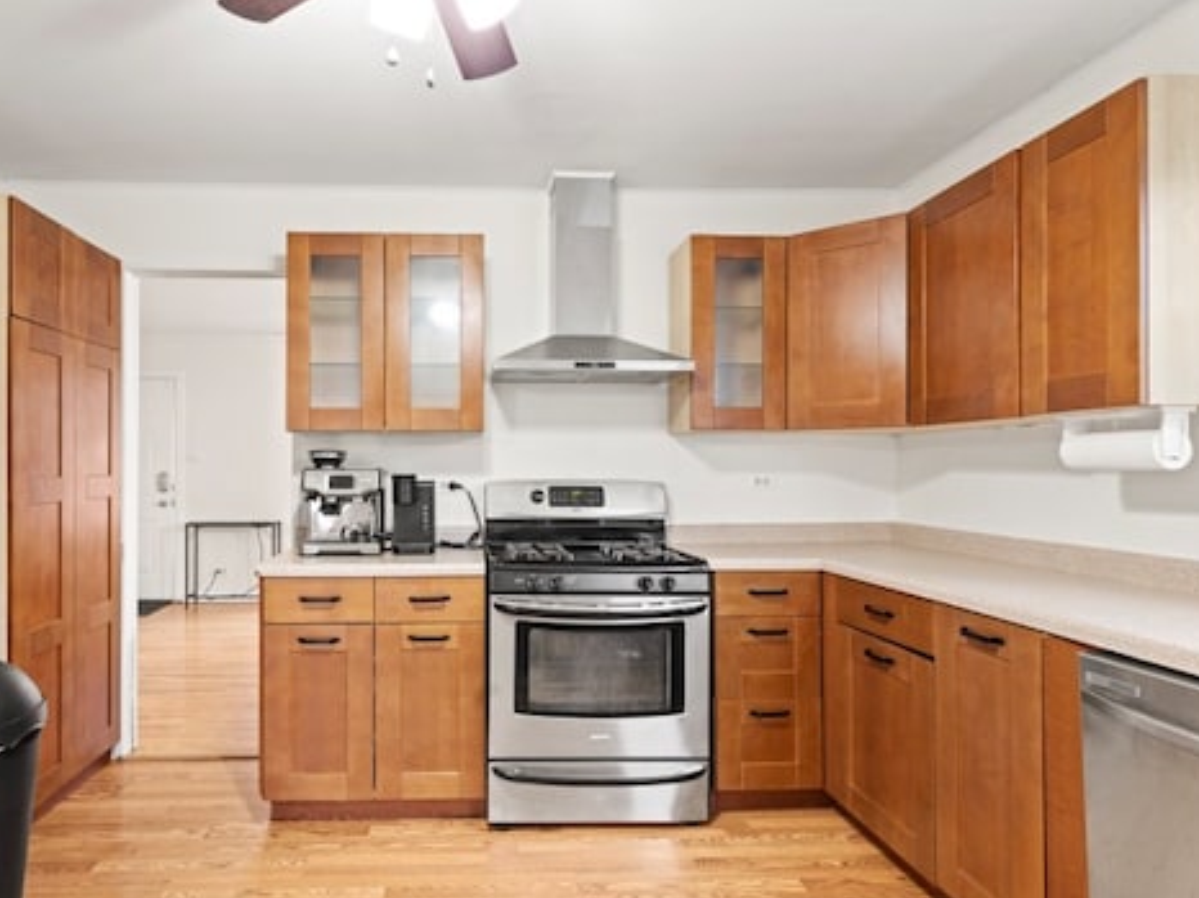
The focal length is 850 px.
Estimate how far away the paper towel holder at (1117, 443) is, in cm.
216.6
